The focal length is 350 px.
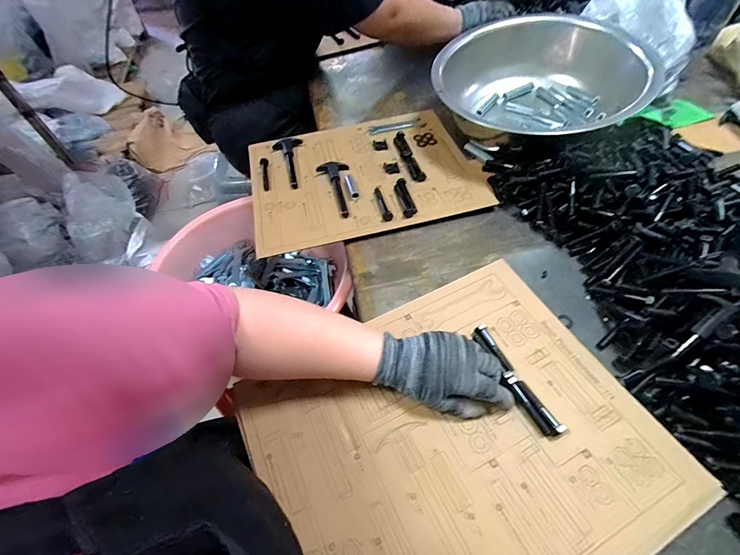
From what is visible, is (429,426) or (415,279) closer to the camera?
(429,426)

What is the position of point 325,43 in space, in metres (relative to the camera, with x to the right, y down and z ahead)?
(-0.115, -0.599, 0.889)

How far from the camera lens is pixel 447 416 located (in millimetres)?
367

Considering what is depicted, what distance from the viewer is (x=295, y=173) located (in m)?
0.623

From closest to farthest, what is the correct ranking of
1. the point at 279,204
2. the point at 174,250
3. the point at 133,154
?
1. the point at 279,204
2. the point at 174,250
3. the point at 133,154

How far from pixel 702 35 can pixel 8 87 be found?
1.955m

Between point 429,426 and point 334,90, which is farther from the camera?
point 334,90

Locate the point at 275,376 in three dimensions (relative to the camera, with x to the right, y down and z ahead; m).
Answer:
(-0.092, 0.096, 0.339)

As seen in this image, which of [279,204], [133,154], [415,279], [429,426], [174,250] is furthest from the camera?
[133,154]

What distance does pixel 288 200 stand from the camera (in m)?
0.587

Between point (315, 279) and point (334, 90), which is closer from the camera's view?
point (315, 279)

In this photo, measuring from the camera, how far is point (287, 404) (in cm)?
37.8

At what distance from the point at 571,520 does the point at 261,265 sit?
60.3cm

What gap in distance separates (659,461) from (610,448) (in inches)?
1.59

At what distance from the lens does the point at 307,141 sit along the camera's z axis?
2.251 feet

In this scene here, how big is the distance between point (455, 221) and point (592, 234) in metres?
0.187

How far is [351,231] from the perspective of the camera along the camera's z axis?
1.746 ft

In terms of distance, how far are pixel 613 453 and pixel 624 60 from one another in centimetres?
60.1

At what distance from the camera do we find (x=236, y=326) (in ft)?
0.994

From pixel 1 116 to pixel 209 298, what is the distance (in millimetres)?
1888

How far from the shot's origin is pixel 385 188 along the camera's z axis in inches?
23.05

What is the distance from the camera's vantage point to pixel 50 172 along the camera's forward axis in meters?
1.463

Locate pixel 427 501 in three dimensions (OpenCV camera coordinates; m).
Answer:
(0.054, 0.209, 0.324)
